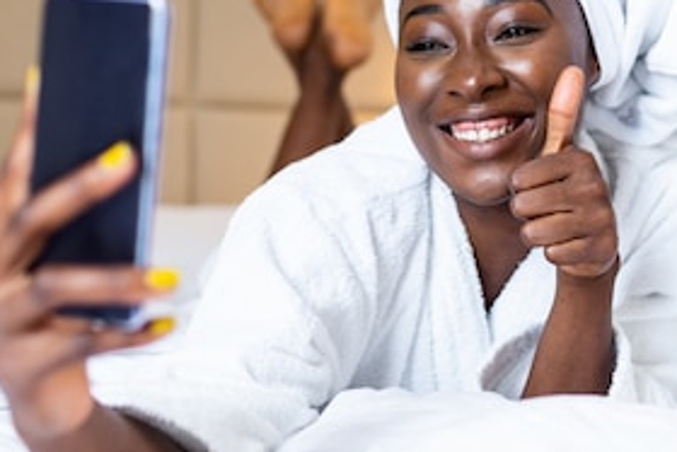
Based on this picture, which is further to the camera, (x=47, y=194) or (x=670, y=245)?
(x=670, y=245)

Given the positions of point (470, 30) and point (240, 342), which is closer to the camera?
point (240, 342)

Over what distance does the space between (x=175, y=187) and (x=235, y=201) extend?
0.13m

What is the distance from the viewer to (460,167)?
1.13m

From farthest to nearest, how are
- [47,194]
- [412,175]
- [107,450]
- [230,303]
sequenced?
1. [412,175]
2. [230,303]
3. [107,450]
4. [47,194]

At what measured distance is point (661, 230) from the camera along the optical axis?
49.5 inches

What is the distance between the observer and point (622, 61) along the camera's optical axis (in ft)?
3.90

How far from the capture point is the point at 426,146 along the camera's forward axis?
1.15 meters

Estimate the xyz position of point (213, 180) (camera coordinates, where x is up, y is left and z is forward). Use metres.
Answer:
(0.09, 0.23, 2.86)

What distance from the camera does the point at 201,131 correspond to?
2.85 metres

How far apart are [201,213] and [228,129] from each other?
1.46 ft

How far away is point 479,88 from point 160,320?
0.46m

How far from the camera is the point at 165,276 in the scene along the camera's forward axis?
0.69 m

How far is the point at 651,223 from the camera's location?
1.26 meters

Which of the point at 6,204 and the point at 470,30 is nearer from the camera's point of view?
the point at 6,204

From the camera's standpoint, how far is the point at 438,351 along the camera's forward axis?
120 centimetres

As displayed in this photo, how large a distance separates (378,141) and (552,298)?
189 mm

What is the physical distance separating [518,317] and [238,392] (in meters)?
0.35

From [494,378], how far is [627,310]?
0.15m

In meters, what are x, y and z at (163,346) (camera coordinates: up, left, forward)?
(-0.12, 0.18, 1.52)

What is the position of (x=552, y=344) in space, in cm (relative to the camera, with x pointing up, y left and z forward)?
(-8, -15, 109)

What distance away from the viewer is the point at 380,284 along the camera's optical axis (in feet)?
3.76

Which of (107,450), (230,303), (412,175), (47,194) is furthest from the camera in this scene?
(412,175)
